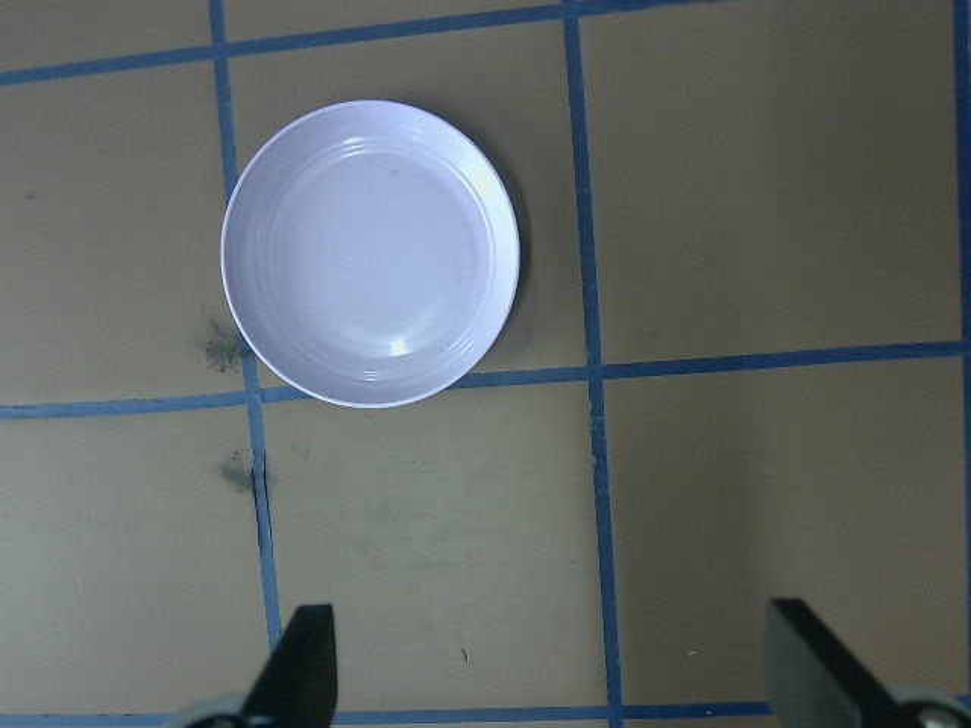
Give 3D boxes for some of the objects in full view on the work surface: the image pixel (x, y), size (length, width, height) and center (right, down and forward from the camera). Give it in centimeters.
white plate: [370, 247], [19.3, 19.2, 2.3], [-7.5, -7.2, 47.1] cm

